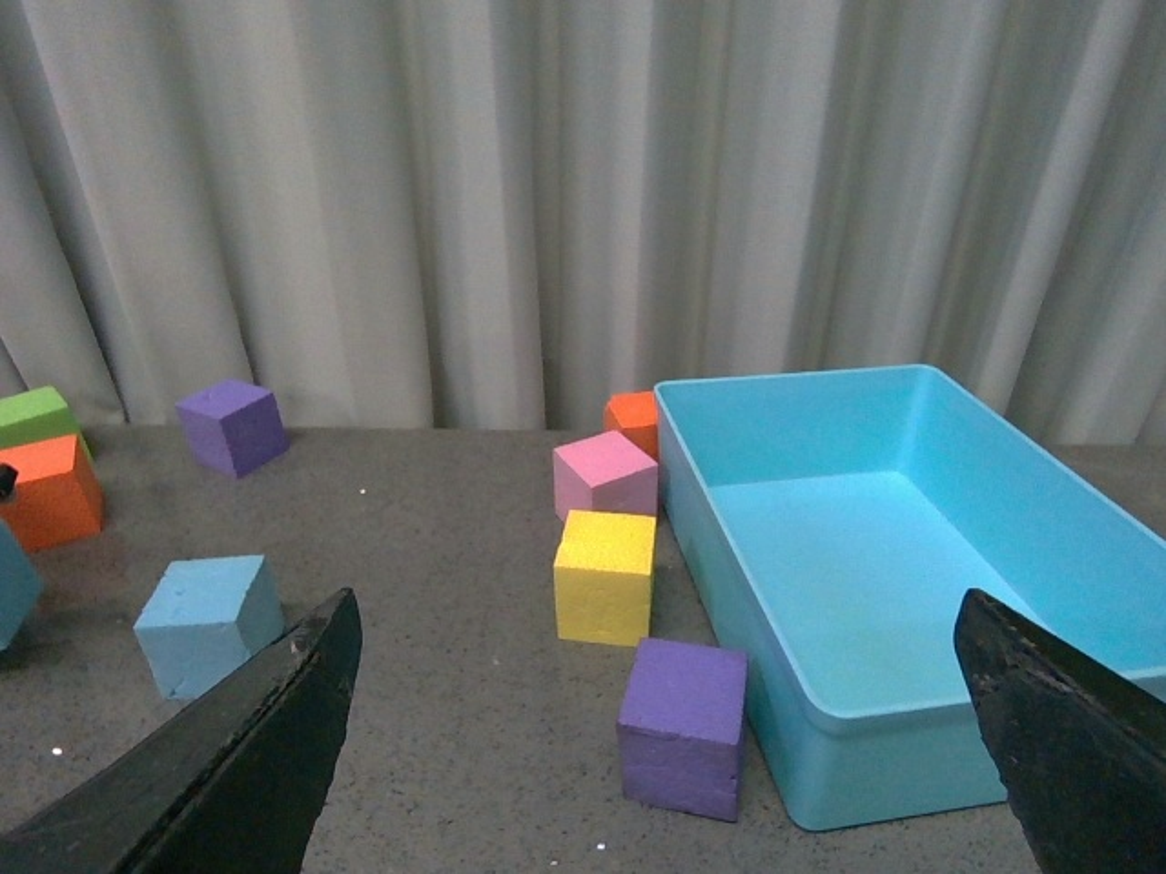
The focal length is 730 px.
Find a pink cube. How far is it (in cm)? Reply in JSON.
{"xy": [605, 474], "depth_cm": 52.3}
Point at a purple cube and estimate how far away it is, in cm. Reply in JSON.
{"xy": [682, 714], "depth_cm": 34.4}
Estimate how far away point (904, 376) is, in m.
0.597
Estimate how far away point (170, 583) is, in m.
0.426
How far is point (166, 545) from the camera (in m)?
0.560
